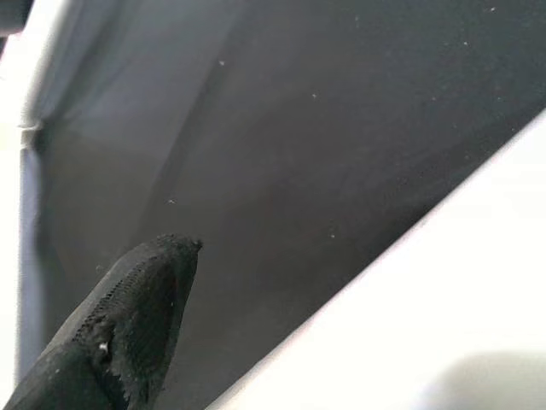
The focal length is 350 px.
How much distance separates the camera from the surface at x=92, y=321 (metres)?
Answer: 0.063 m
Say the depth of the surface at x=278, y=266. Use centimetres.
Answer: 18.8 cm
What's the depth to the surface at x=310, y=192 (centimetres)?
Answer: 18.4 cm
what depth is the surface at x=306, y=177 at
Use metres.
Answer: 0.186 m
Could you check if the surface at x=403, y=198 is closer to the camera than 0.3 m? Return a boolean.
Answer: true
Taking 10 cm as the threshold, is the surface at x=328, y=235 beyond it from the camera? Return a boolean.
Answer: true
